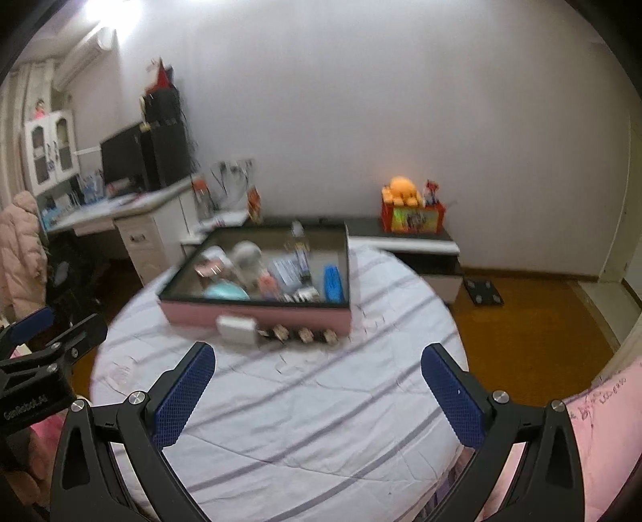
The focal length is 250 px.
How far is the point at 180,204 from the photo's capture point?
119.1 centimetres

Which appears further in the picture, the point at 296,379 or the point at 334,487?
the point at 296,379

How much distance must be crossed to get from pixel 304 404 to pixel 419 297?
0.24m

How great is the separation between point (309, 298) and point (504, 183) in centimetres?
161.8

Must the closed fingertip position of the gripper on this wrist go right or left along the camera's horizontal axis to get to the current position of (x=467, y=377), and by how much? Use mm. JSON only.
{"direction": "right", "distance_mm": 56}

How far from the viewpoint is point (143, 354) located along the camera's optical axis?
0.926 feet

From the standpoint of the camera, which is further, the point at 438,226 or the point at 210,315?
the point at 438,226

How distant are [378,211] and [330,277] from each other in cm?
114.6

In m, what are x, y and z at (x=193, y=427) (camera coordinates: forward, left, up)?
(0.206, 0.133, -0.164)

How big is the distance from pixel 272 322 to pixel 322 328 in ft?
0.21

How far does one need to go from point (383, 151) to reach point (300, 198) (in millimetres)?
560

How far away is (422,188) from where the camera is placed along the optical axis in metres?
1.30

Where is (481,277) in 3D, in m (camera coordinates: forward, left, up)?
(1.523, -1.212, -0.017)

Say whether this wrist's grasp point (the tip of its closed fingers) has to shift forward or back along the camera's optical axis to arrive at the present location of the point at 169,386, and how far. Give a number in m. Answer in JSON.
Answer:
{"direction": "back", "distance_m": 0.059}

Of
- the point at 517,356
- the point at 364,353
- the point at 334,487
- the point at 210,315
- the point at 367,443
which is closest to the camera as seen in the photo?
the point at 334,487

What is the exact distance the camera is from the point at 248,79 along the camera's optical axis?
1.02 metres

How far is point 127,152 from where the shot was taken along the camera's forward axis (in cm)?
111.5

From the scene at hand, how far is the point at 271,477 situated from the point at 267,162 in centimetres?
143.6

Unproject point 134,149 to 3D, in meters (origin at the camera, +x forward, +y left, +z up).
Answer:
(1.104, 1.160, 0.801)

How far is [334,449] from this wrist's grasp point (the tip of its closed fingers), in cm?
14.4

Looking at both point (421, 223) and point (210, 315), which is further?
point (421, 223)

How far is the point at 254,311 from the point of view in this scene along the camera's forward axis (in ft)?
0.99

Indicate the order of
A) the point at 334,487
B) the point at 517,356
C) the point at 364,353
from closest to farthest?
the point at 334,487 < the point at 364,353 < the point at 517,356

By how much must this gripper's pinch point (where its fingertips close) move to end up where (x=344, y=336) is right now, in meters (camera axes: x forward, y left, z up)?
(0.186, -0.036, -0.043)

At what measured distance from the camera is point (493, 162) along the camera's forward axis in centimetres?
111.5

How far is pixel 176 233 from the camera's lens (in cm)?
118.1

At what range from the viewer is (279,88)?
105.1 centimetres
